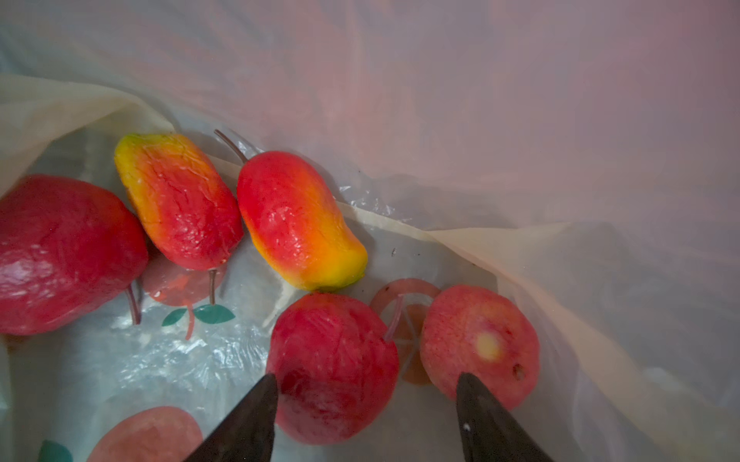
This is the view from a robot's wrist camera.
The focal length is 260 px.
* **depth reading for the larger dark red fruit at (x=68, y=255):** 4.0in.
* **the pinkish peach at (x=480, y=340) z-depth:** 4.9in.
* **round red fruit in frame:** 1.
